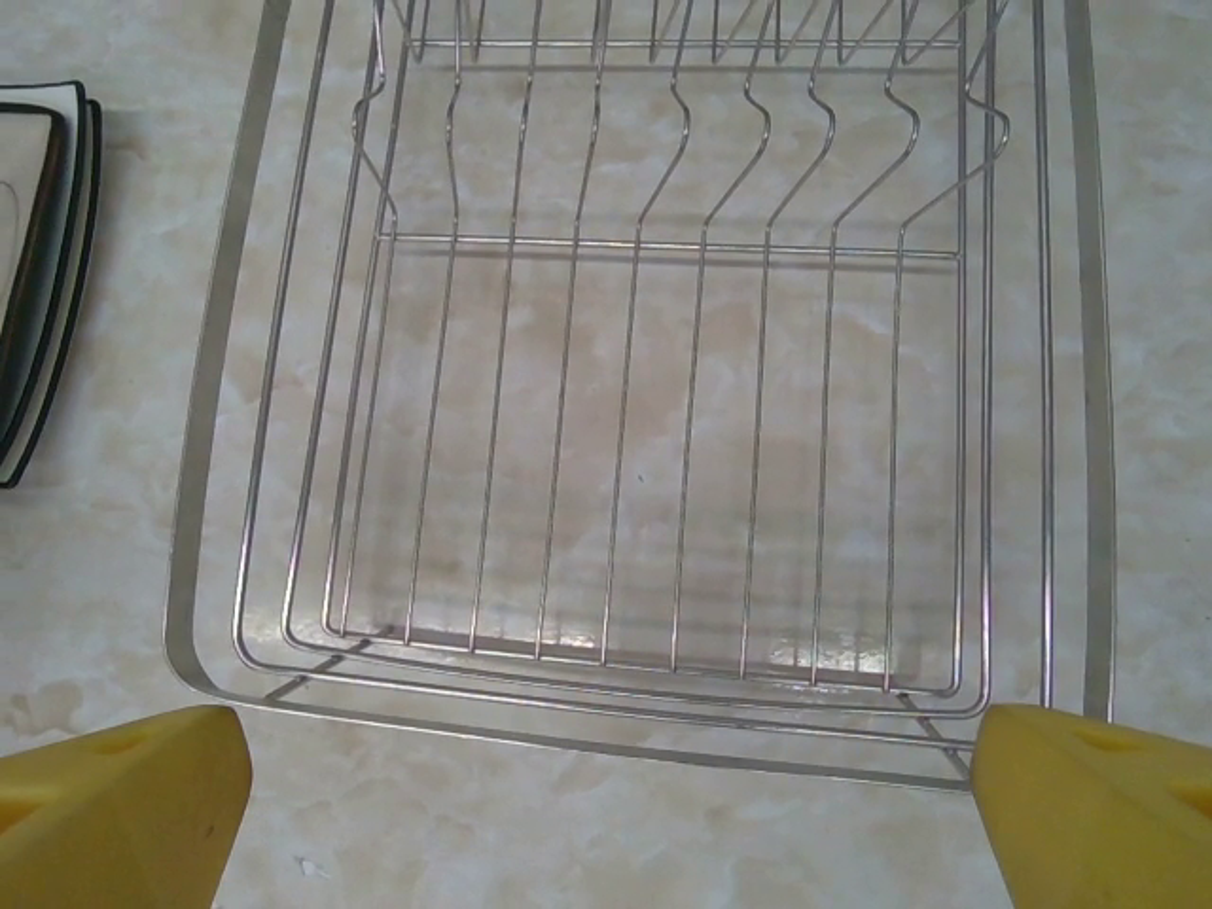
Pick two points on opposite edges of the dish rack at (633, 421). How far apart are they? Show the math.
True size ≈ 45.5 cm
Opposite edges: (192, 394), (1108, 394)
Size in the image = 1108 - 192 = 916 px
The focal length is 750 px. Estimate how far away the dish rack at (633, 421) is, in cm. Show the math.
Depth = focal length * true size / size in the image = 750 * 45.5 / 916 = 37.3 cm
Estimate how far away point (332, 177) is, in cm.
40.5
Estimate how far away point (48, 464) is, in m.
0.395
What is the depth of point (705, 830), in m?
0.331
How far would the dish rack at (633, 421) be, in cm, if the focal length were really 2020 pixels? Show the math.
Depth = focal length * true size / size in the image = 2020 * 45.5 / 916 = 100.3 cm
